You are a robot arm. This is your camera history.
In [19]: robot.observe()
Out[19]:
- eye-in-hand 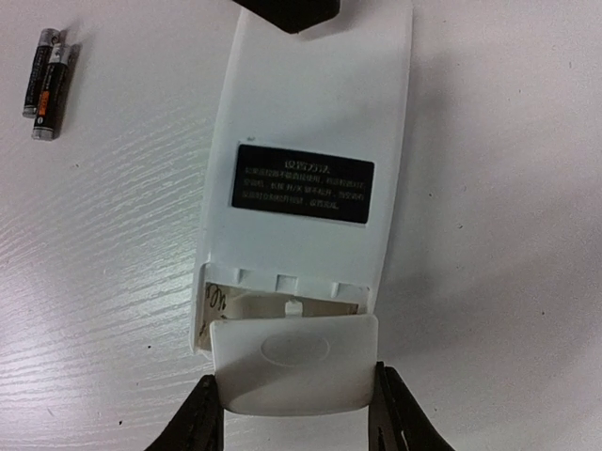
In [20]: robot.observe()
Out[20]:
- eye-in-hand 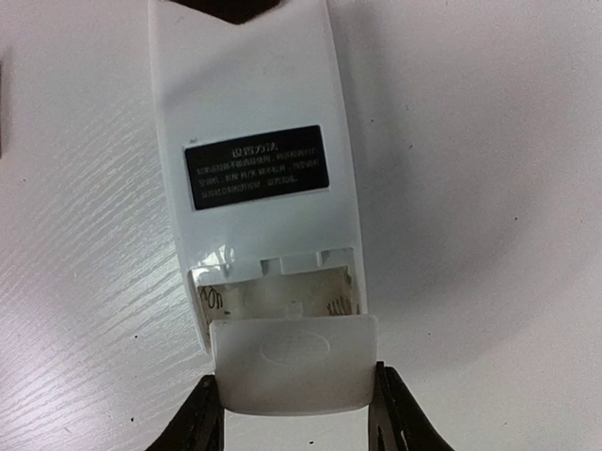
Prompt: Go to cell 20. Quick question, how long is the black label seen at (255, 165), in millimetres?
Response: roughly 37 mm

